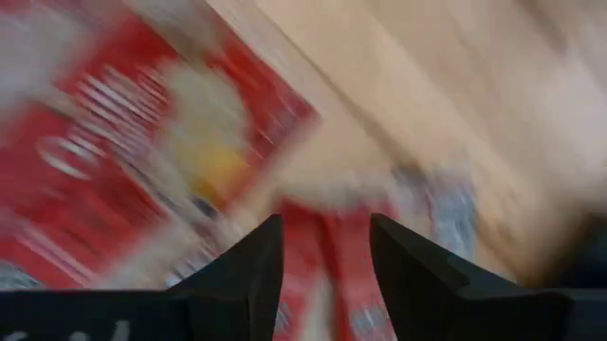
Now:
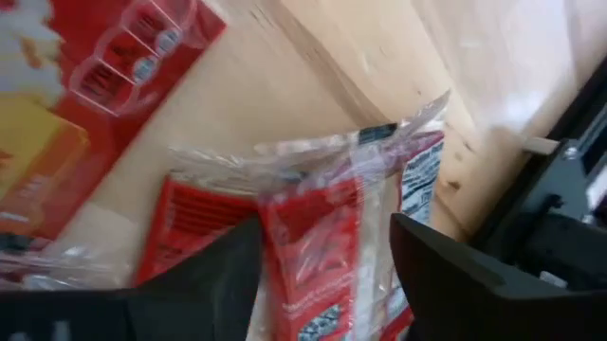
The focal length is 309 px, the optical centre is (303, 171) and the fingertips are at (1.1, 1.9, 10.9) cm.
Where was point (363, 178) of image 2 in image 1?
[400, 209]
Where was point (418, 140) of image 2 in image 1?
[444, 182]
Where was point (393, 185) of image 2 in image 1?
[426, 217]
